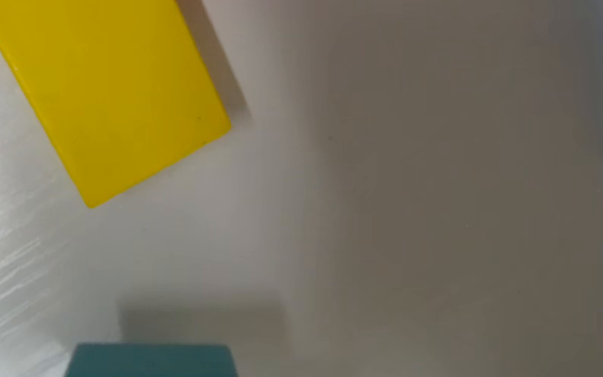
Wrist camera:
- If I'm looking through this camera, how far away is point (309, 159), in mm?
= 122
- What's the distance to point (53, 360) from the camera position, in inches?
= 4.2
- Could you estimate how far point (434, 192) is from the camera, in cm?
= 13.7
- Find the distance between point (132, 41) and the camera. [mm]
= 86
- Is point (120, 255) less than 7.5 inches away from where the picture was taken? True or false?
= True.
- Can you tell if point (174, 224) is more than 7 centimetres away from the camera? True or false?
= True.
